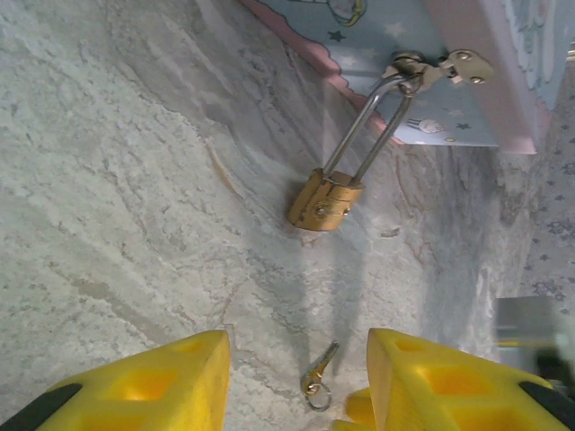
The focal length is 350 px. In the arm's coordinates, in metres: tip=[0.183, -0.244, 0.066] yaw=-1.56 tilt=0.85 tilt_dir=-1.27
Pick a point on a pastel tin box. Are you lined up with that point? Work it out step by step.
Pastel tin box: at (422, 36)
Spot straight below the gripper: (187, 289)
Gap right in the picture ≈ 0.057 m
Gap up in the picture ≈ 0.085 m
Picture right, in the arm's axes = (cos(yaw), sin(yaw)) = (cos(-1.56), sin(-1.56)) = (0.011, -1.000)
Picture up, in the arm's axes = (-sin(yaw), cos(yaw)) = (1.000, 0.011)
Move = gap right × picture right + gap up × picture up = 0.057 × (0.011, -1.000) + 0.085 × (1.000, 0.011) = (0.086, -0.056) m
Goal = tip + move = (0.183, -0.244) + (0.086, -0.056) = (0.269, -0.300) m
Length of the move = √(0.086² + (-0.056)²) = 0.103 m
Lined up (within 0.02 m)? 0.103 ≥ 0.02, so no
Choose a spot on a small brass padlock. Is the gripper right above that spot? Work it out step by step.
Small brass padlock: at (325, 199)
Spot straight below the gripper: (187, 289)
Gap right in the picture ≈ 0.054 m
Gap up in the picture ≈ 0.028 m
Picture right, in the arm's axes = (cos(yaw), sin(yaw)) = (cos(-1.56), sin(-1.56)) = (0.011, -1.000)
Picture up, in the arm's axes = (-sin(yaw), cos(yaw)) = (1.000, 0.011)
Move = gap right × picture right + gap up × picture up = 0.054 × (0.011, -1.000) + 0.028 × (1.000, 0.011) = (0.029, -0.054) m
Goal = tip + move = (0.183, -0.244) + (0.029, -0.054) = (0.212, -0.298) m
Length of the move = √(0.029² + (-0.054)²) = 0.061 m
Lined up (within 0.02 m)? 0.061 ≥ 0.02, so no
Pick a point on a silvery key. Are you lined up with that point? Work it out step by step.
Silvery key: at (319, 368)
Spot straight below the gripper: (187, 289)
Gap right in the picture ≈ 0.074 m
Gap up in the picture ≈ -0.073 m
Picture right, in the arm's axes = (cos(yaw), sin(yaw)) = (cos(-1.56), sin(-1.56)) = (0.011, -1.000)
Picture up, in the arm's axes = (-sin(yaw), cos(yaw)) = (1.000, 0.011)
Move = gap right × picture right + gap up × picture up = 0.074 × (0.011, -1.000) + (-0.073) × (1.000, 0.011) = (-0.072, -0.075) m
Goal = tip + move = (0.183, -0.244) + (-0.072, -0.075) = (0.111, -0.319) m
Length of the move = √((-0.072)² + (-0.075)²) = 0.104 m
Lined up (within 0.02 m)? 0.104 ≥ 0.02, so no
